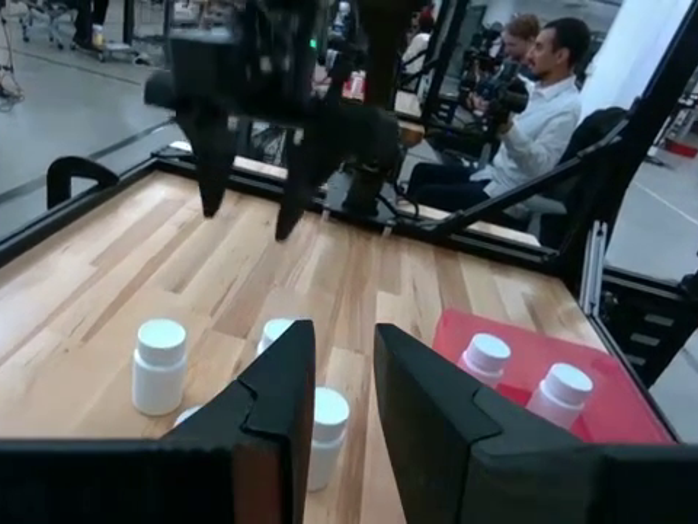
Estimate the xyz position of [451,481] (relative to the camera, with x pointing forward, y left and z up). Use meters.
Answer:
(0.070, -0.015, -0.032)

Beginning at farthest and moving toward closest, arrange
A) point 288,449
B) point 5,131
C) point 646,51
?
point 646,51
point 5,131
point 288,449

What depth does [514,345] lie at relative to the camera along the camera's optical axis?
511 mm

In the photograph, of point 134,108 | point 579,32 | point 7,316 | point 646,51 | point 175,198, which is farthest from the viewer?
point 134,108

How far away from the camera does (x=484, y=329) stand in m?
0.50

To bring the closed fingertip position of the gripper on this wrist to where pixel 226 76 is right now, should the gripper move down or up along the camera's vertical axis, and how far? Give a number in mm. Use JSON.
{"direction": "up", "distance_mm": 128}

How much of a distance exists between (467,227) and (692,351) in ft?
7.97

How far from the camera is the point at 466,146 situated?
2865 mm

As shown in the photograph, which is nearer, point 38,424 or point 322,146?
point 322,146

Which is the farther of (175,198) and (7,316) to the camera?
(175,198)

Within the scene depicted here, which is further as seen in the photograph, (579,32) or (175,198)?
(579,32)

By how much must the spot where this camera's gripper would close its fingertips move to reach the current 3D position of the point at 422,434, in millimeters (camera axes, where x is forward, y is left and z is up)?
(-29, -12, -9)

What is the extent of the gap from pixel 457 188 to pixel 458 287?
1.44 metres

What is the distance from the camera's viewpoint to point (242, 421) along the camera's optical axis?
0.06 meters

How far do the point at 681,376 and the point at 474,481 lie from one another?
9.235 feet

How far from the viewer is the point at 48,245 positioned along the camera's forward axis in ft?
1.72

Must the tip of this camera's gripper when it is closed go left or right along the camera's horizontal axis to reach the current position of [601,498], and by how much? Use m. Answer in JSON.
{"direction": "right", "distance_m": 0.021}

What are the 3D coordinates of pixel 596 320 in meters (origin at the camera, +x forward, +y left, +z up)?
(0.709, -0.356, -0.085)

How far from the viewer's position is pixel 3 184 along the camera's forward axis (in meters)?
2.24

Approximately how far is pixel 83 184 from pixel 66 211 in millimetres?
105

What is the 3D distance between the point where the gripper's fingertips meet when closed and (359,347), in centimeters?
41.3

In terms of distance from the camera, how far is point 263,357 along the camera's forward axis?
0.284 ft

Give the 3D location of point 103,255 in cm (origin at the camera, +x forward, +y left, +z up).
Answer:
(53.7, 29.3, 0.8)

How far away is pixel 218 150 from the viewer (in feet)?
1.13

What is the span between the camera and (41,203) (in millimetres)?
2186

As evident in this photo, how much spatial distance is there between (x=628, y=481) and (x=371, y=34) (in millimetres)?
610

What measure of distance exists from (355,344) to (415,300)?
0.490 feet
